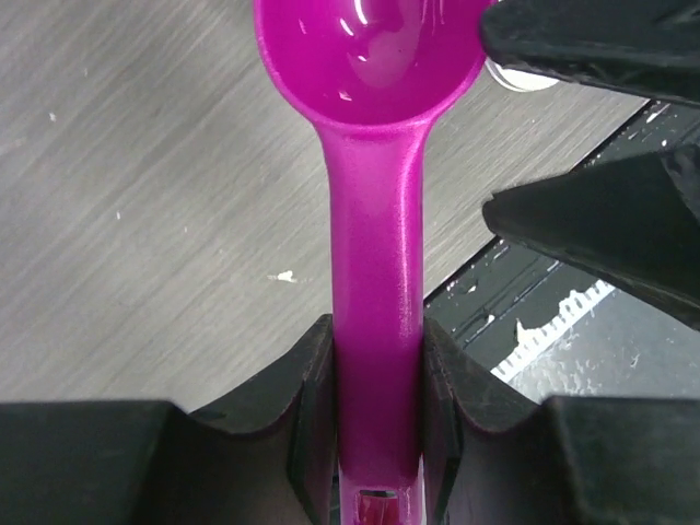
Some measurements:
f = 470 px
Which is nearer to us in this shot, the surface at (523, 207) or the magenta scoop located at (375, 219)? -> magenta scoop located at (375, 219)
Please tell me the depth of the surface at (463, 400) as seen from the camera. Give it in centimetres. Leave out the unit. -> 7.7
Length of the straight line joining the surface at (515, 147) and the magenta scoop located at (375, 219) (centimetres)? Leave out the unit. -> 31.3
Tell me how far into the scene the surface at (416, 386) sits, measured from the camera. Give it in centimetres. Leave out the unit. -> 11.8
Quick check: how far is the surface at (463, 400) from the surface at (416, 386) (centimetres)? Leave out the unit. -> 4.1
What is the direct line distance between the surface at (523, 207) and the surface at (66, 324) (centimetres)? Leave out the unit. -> 35.0
